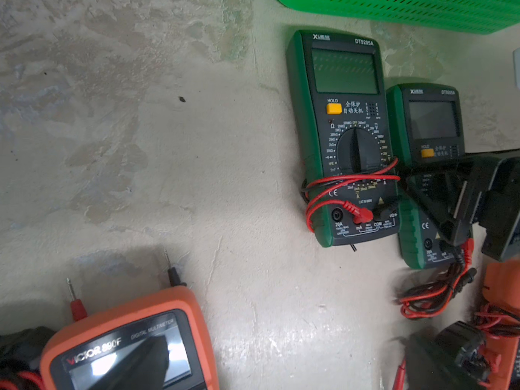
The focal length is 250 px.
Question: Reading the scene right to left like a line of text, which comes first, the green multimeter near (334, 62) or the orange multimeter near (87, 347)?
[a] the orange multimeter
[b] the green multimeter
Answer: b

Question: Suppose the green multimeter near (334, 62) is dragged straight away from the orange multimeter near (87, 347). Which way does it move in the camera's view, left or right?
[a] right
[b] left
Answer: a

Question: If the photo were read like a map with north at the top, which of the green multimeter near (334, 62) or the orange multimeter near (87, 347) would be further south?
[a] the orange multimeter
[b] the green multimeter
Answer: a

Question: Rotate this image 180 degrees: would the green multimeter near (334, 62) then appear higher than the orange multimeter near (87, 347)?
[a] no
[b] yes
Answer: a

